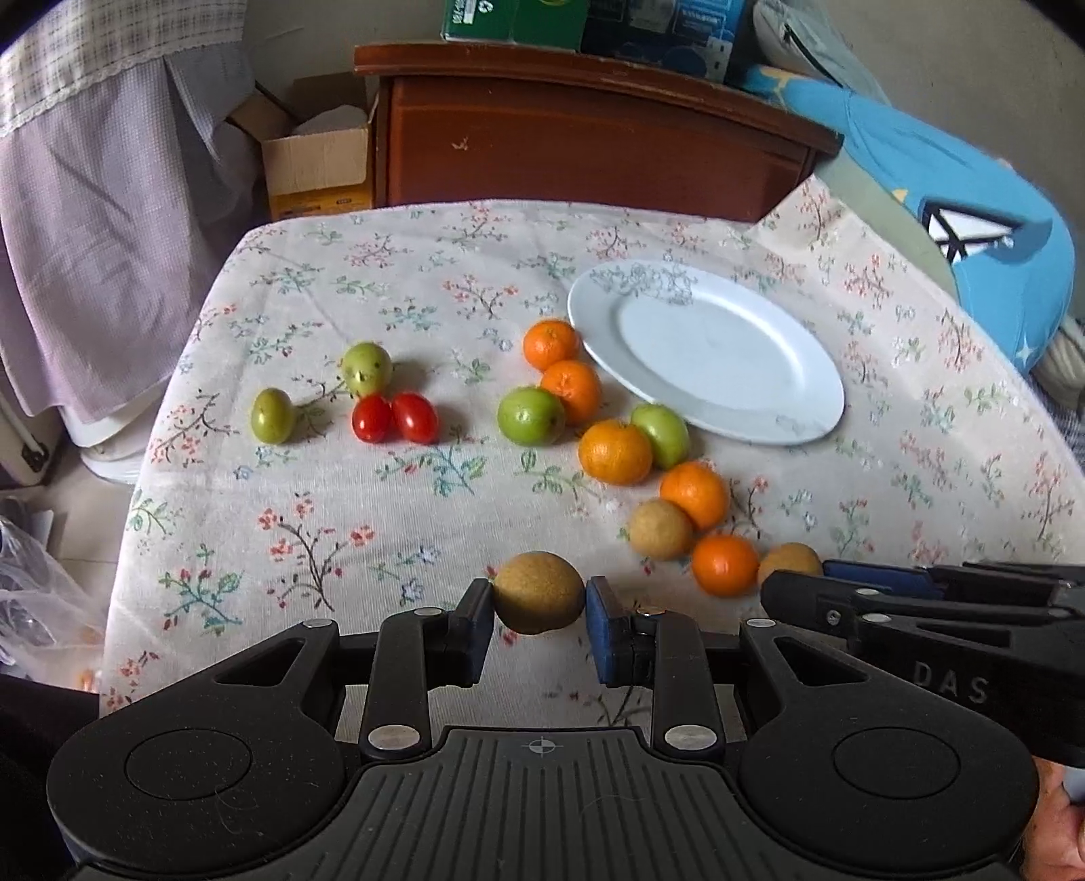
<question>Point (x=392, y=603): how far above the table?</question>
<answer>0 millimetres</answer>
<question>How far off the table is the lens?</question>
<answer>183 millimetres</answer>
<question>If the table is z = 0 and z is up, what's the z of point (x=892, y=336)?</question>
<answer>19 millimetres</answer>
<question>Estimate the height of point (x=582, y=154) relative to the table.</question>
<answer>69 millimetres</answer>
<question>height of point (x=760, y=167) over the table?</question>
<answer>93 millimetres</answer>
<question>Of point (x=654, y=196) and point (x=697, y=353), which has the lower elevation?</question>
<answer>point (x=697, y=353)</answer>
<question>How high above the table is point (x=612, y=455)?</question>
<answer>20 millimetres</answer>
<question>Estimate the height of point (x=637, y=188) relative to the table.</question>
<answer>39 millimetres</answer>
